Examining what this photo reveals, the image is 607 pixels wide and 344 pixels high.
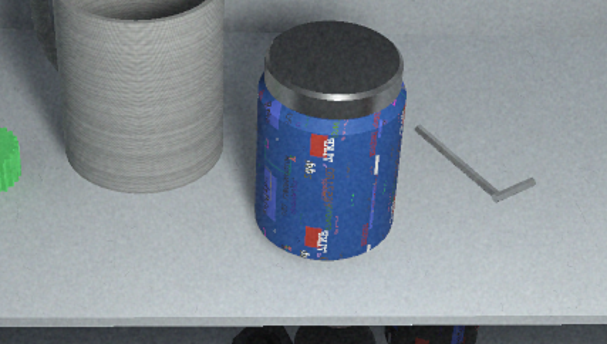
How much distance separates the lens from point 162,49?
65.3 centimetres

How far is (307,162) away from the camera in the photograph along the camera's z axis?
62.7 centimetres

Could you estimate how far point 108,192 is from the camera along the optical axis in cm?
70.8

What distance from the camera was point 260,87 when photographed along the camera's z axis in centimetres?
64.0

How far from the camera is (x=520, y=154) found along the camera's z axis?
0.75 m

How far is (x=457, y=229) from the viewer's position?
2.286ft

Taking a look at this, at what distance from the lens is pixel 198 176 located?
71.9 centimetres
